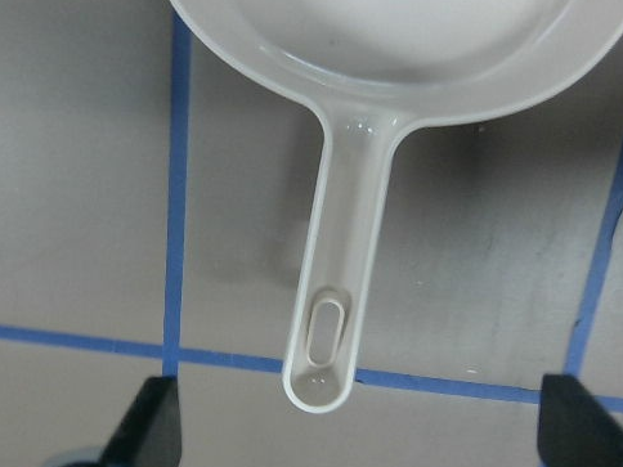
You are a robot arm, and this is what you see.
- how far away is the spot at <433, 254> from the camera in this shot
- 331 mm.
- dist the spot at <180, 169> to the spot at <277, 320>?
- 101 mm.
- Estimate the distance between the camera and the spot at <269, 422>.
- 365 mm.
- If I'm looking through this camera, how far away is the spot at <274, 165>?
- 321 mm.
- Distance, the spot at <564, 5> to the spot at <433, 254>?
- 140 mm.
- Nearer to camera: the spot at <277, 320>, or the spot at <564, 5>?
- The spot at <564, 5>.
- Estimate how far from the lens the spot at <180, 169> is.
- 323 mm.
